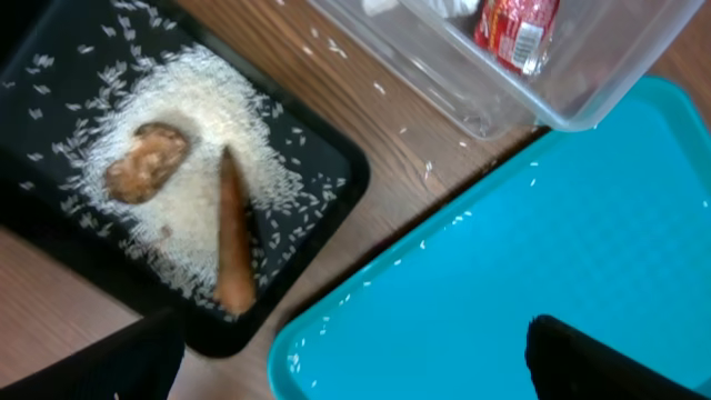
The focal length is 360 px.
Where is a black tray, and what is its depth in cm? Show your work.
Position in the image: (72, 18)
Edge pixels: (75, 270), (236, 55)
Span in pixels = sqrt((236 - 75)^2 + (270 - 55)^2) = 269 px
Actual span ≈ 19.2 cm
Depth = focal length * actual span / span in pixels = 360 * 19.2 / 269 = 25.7 cm
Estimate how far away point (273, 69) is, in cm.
27.4
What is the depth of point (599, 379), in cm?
6.8
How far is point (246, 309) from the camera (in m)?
0.272
